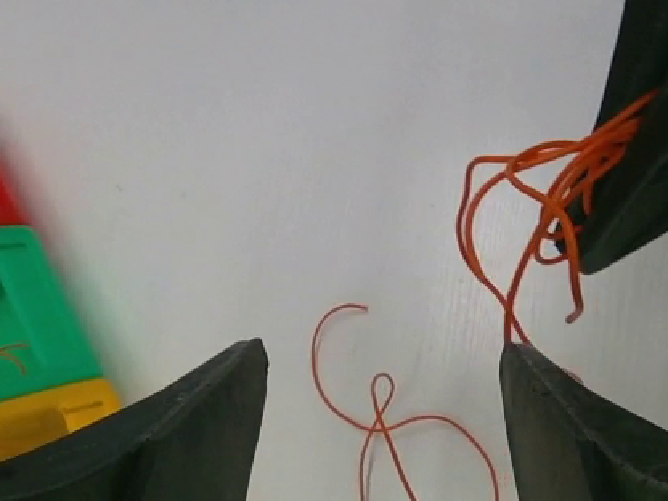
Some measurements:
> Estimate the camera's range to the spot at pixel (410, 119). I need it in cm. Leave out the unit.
39.6
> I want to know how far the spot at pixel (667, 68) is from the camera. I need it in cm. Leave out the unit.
13.8
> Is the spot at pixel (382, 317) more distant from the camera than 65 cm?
no
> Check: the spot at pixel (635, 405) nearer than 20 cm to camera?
no
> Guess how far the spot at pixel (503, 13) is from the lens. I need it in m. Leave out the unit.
0.402
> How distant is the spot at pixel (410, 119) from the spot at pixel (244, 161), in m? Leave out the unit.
0.112
